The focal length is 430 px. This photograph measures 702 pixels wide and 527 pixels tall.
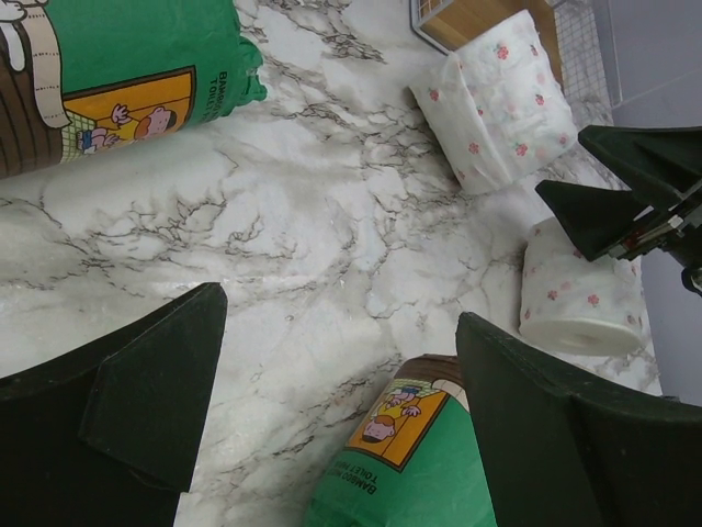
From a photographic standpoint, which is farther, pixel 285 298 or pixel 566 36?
pixel 566 36

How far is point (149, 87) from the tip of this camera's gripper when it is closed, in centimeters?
12.4

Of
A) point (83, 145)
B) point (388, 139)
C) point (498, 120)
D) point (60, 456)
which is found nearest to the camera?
point (60, 456)

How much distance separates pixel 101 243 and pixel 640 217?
1.296 ft

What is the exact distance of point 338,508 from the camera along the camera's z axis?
21.8 centimetres

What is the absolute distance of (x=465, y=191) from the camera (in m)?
0.414

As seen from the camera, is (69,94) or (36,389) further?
(69,94)

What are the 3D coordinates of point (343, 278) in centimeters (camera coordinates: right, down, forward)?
(-0.7, 0.7, 31.9)

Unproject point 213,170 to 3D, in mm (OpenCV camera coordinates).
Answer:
(-88, -61, 268)

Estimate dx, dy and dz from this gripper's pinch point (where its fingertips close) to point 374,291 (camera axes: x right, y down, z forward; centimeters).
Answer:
(2.2, -0.1, 18.7)

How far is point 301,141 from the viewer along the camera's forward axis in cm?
31.5

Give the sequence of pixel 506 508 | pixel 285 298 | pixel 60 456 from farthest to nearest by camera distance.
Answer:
1. pixel 285 298
2. pixel 506 508
3. pixel 60 456

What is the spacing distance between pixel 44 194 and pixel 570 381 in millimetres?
240

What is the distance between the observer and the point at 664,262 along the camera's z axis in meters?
0.699

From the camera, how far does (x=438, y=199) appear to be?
0.403m

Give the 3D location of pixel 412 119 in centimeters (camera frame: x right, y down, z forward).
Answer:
(5.5, -13.9, 40.0)

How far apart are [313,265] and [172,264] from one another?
0.096 m

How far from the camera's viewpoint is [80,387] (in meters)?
0.077

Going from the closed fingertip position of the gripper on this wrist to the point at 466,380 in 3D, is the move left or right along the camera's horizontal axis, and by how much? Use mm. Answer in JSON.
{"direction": "right", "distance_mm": 43}

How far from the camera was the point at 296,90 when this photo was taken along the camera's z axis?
32.0 cm

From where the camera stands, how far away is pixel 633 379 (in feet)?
2.033

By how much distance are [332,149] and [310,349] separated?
153 mm

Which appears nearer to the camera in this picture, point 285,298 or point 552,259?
point 285,298

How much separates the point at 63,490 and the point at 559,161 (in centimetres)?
64.0

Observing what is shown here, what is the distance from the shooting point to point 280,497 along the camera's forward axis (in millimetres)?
261

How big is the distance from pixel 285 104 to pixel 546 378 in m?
0.277

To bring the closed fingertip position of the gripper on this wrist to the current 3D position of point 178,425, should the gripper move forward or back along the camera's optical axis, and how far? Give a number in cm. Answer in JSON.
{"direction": "back", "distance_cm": 4.3}
